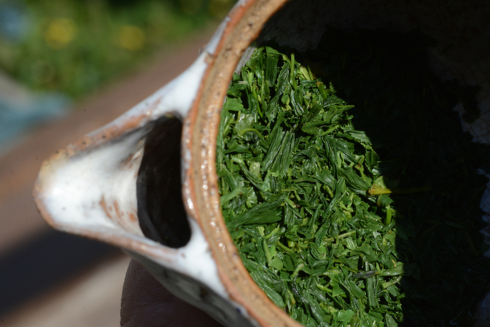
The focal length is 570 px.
Prompt: how wide the yellow flower in background near [60, 33] is? I need it in cm.
Response: Around 3.5 cm

Prompt: What's the distance to the yellow flower in background near [60, 33] from the camera position? I need it in cm.
Response: Around 58.4 cm

